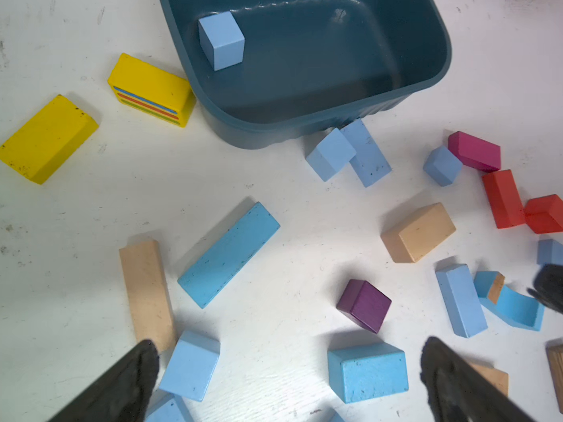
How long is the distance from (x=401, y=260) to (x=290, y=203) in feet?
0.39

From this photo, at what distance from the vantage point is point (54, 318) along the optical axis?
0.20 metres

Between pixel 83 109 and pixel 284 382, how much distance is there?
26.8 cm

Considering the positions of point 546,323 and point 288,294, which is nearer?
point 288,294

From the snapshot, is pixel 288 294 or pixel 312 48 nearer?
pixel 288 294

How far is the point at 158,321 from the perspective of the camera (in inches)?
7.87

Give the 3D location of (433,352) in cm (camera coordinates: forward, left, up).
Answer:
(8.9, -5.1, -4.4)

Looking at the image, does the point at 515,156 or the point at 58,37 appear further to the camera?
the point at 515,156

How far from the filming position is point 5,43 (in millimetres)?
221

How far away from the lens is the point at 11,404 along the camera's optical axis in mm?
186

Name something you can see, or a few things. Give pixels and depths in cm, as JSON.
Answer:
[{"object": "blue brick", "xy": [368, 371], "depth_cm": 21.2}]

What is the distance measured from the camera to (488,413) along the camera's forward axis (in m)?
0.07

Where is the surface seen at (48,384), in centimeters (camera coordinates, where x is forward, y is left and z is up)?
(19.2, 15.8, -11.0)

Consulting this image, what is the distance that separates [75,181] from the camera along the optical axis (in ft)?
0.71

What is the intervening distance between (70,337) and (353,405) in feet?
0.74

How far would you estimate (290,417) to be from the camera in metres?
0.22

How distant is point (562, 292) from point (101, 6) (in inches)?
15.08

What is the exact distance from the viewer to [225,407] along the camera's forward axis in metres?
0.21
